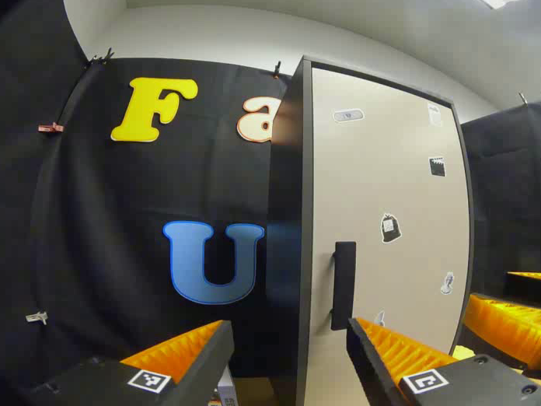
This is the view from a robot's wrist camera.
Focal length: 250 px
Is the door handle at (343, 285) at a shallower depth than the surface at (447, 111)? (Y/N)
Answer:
Y
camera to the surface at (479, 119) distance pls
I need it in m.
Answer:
0.978 m
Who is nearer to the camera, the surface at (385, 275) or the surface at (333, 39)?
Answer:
the surface at (385, 275)
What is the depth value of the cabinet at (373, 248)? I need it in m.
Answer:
0.353 m
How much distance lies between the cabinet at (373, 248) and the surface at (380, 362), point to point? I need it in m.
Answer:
0.289 m
